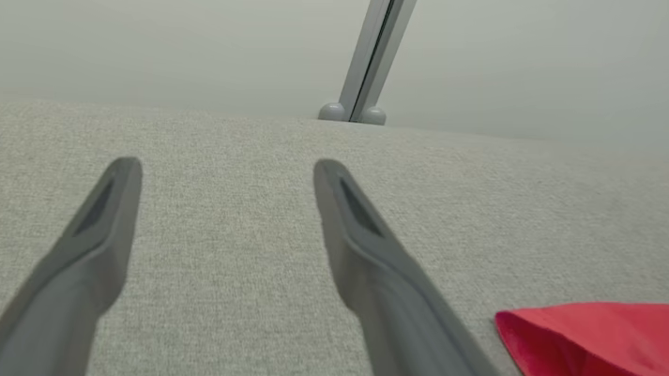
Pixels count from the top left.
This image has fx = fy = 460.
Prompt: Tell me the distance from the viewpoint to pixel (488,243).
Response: Somewhere near 31.4 centimetres.

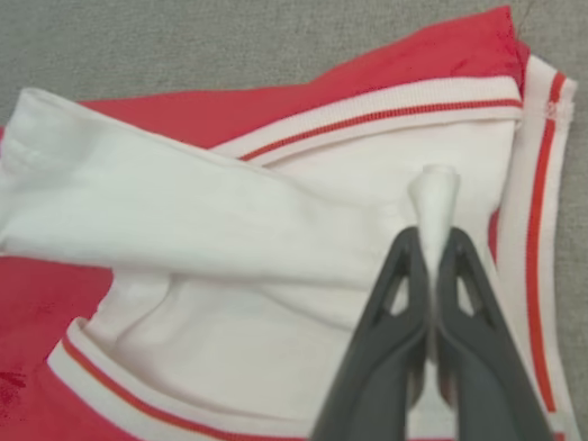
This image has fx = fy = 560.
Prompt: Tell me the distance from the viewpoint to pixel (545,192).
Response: Somewhere near 14.9 centimetres.

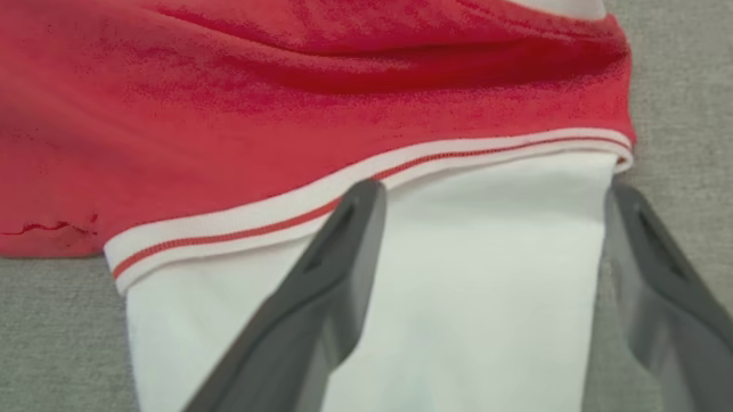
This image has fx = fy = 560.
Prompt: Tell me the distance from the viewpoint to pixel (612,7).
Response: Somewhere near 18.6 centimetres.

